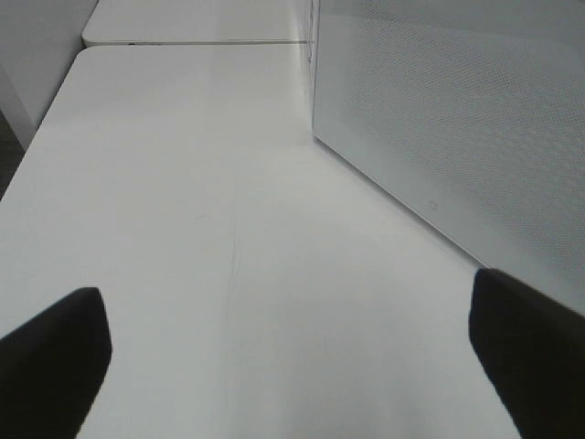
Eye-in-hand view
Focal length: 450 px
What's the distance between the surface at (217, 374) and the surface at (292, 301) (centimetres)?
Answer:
8.8
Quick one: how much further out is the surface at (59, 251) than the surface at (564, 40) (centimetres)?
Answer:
17.0
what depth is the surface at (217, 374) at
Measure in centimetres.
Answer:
35.8
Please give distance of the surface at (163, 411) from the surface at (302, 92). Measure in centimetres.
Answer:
43.2
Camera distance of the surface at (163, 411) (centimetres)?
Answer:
33.9
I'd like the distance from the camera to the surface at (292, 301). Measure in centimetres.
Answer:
40.3
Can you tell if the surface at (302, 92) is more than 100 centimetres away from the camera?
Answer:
No.
